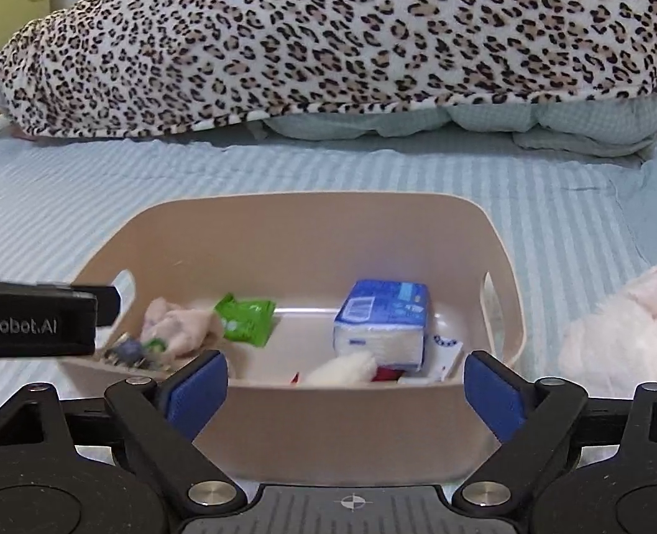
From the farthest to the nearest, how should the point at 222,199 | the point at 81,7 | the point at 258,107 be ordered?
the point at 81,7, the point at 258,107, the point at 222,199

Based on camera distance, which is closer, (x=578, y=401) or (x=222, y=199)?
(x=578, y=401)

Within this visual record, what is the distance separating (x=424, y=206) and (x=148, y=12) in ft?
2.190

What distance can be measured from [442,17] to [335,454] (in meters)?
0.573

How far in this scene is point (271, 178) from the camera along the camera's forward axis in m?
0.648

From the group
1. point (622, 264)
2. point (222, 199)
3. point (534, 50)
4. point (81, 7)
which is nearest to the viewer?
point (222, 199)

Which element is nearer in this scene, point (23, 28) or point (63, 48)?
point (63, 48)

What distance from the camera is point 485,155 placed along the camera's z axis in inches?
26.89

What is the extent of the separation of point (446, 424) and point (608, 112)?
58.7 cm

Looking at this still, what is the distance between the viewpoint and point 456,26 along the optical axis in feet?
1.862

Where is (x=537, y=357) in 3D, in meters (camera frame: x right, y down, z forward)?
(0.172, 0.076, 0.354)

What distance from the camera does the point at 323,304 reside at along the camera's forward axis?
16.94 inches

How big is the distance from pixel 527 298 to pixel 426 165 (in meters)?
0.296

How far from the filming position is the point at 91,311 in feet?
0.421

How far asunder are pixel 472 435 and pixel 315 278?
0.721ft

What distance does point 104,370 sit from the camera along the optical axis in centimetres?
22.5

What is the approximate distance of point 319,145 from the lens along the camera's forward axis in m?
0.731

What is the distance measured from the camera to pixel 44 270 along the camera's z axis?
489mm

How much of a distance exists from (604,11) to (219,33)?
580 millimetres

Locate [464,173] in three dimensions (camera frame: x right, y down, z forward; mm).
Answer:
(186, -129, 611)

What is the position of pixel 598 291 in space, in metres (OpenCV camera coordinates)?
(0.274, 0.027, 0.415)

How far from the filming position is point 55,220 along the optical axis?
1.925 ft

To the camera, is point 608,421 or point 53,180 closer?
point 608,421
